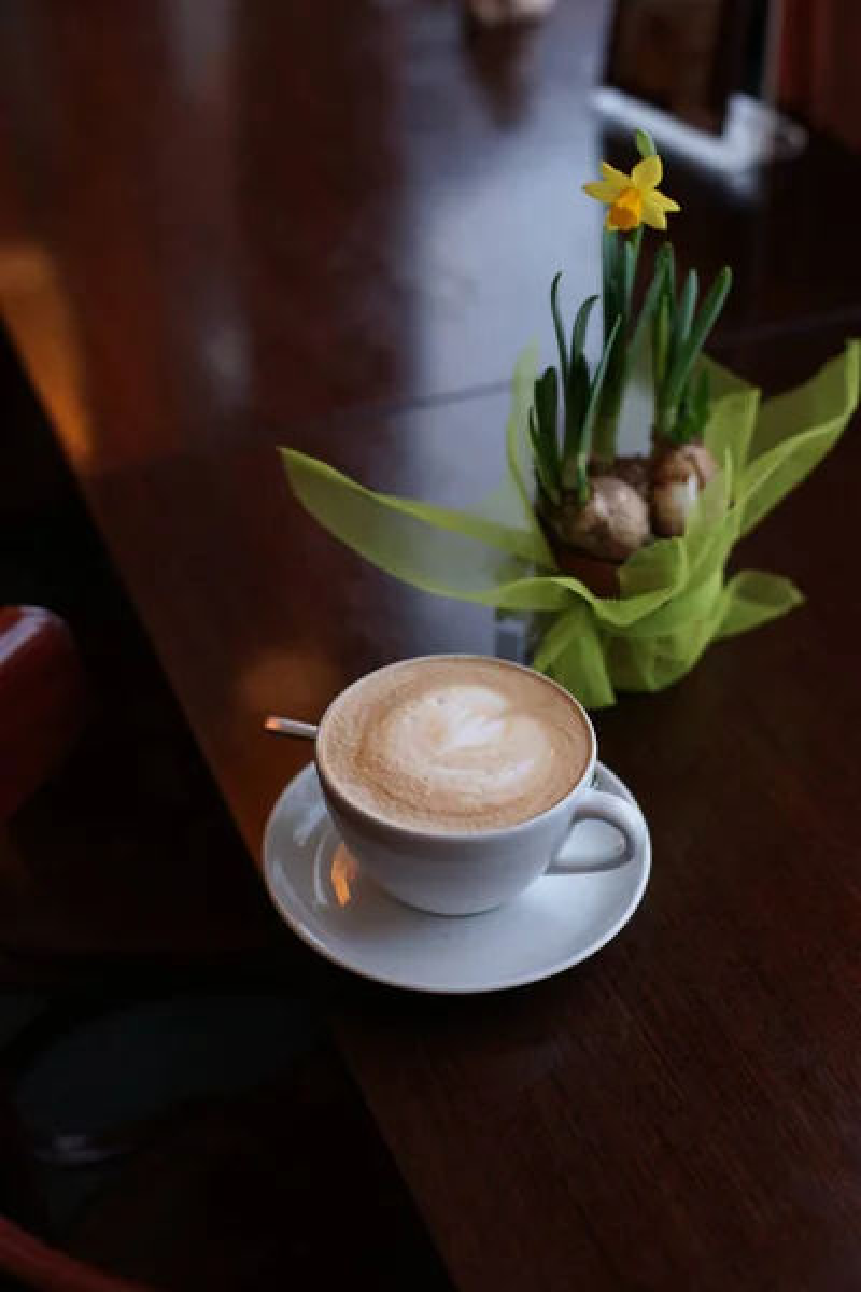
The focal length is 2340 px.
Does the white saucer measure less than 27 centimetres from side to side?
yep
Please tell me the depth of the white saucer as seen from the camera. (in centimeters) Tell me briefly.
93.5 centimetres from the camera.
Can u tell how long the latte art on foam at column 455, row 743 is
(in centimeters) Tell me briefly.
Best guess, 10.9 centimetres.
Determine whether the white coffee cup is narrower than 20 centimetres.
yep
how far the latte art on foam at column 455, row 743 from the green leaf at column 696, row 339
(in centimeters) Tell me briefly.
Looks like 22.6 centimetres.
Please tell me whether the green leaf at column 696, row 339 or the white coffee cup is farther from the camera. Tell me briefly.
The green leaf, by depth.
